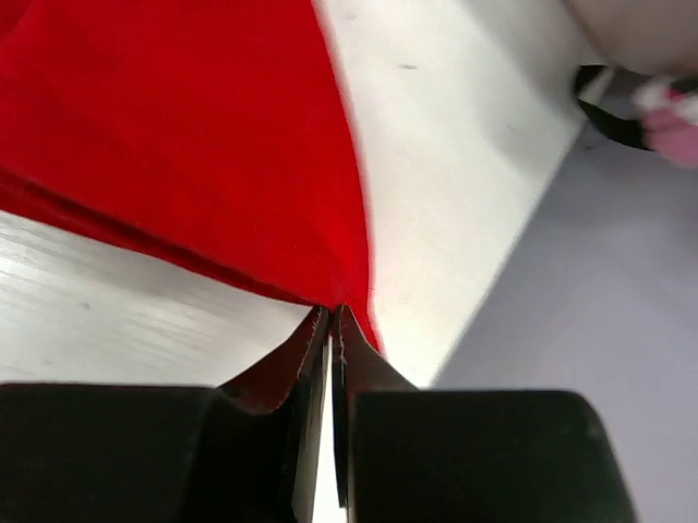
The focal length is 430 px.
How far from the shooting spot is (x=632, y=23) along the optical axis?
0.216 m

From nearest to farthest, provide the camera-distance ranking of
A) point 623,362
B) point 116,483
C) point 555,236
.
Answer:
point 116,483
point 623,362
point 555,236

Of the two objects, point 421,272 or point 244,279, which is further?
point 421,272

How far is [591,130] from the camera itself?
0.275 meters

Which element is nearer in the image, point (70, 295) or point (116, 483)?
point (116, 483)

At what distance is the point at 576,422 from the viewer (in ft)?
0.107

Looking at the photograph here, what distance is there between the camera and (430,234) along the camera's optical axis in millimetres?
241

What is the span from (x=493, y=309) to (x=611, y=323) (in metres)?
0.068

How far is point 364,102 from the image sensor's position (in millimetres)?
201

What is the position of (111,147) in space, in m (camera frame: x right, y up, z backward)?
(-0.090, 0.046, -0.161)

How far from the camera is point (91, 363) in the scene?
0.590ft

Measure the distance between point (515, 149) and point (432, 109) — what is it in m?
0.065

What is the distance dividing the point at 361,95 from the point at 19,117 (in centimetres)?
13.4

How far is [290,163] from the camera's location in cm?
19.0

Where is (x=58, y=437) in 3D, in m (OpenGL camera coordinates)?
(-0.022, -0.013, -0.031)

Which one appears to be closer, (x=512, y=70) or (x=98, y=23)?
(x=98, y=23)

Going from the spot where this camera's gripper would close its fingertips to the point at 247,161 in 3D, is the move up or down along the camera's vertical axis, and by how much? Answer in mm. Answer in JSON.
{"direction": "up", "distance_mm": 62}

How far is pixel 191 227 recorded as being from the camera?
0.178 m

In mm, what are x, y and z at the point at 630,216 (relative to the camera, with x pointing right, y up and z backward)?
(172, 32, -258)

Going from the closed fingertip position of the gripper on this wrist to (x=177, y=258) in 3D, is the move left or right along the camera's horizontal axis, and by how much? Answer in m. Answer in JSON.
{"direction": "left", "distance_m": 0.067}

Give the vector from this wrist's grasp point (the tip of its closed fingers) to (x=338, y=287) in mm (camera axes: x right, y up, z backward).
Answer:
(1, 7, -63)

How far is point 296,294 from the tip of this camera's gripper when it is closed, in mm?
56

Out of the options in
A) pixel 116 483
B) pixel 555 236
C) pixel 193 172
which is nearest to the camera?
pixel 116 483

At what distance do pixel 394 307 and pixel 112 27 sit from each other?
18.0 cm

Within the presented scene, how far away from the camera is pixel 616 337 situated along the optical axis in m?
0.240

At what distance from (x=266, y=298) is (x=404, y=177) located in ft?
0.307
